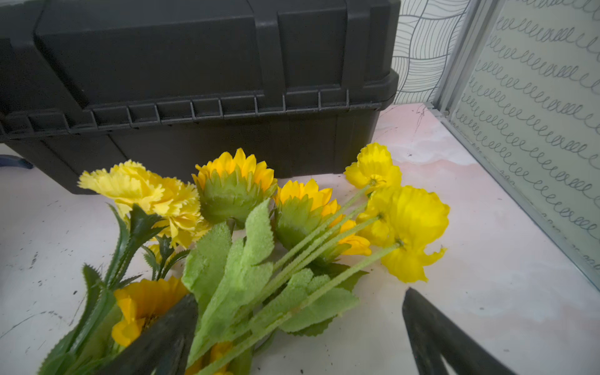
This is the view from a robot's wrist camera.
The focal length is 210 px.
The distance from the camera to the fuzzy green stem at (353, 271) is 5 in.
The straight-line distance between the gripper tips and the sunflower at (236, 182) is 4 in.
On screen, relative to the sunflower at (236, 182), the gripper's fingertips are lower.
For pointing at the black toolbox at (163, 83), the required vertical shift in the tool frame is up.
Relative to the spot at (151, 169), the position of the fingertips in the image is lower.
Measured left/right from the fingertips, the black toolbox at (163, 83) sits 5 in left.
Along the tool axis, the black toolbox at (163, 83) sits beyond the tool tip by 5 in.
